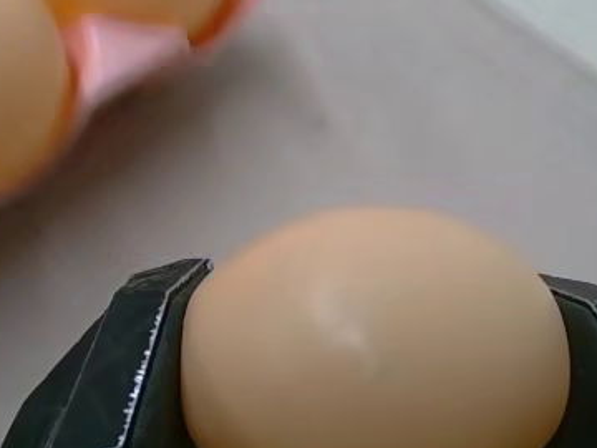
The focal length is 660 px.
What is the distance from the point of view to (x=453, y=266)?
0.075 metres

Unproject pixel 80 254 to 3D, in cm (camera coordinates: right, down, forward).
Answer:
(-3.7, 0.5, 11.3)

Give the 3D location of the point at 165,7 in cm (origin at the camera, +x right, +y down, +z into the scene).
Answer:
(-2.4, -3.9, 11.9)

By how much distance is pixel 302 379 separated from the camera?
0.224ft

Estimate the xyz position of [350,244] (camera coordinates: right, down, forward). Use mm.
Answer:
(6, 2, 77)

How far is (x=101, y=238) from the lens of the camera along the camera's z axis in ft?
0.380

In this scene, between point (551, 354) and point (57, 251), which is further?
point (57, 251)

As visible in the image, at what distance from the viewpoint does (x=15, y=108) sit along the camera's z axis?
9.7 centimetres

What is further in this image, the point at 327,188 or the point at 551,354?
the point at 327,188

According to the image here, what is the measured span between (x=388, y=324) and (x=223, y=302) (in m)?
0.020

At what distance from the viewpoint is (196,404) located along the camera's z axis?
0.073 metres

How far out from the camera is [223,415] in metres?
0.071

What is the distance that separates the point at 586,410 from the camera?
73 millimetres

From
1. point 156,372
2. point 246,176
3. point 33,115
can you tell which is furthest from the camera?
point 246,176

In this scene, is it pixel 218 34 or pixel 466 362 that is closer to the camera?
pixel 466 362

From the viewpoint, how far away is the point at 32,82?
0.098 meters

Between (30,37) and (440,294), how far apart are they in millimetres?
70

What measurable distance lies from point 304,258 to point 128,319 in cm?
2.1

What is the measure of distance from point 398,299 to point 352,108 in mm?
80

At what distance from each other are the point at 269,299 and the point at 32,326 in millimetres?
50

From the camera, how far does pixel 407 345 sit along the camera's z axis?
69 millimetres

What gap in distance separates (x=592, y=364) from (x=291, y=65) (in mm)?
97

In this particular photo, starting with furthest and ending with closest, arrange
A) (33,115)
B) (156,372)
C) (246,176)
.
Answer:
(246,176) > (33,115) > (156,372)
